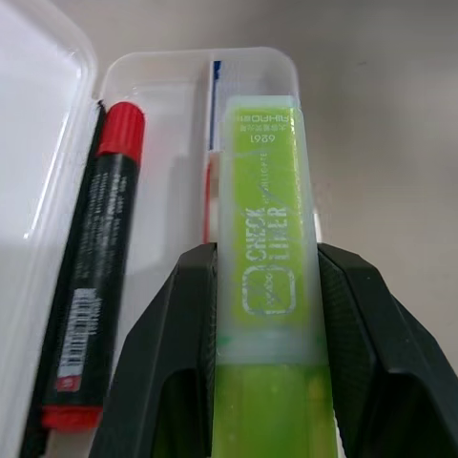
whats closer to the camera the light-green marker located at (263, 252) or the red marker located at (95, 278) The light-green marker.
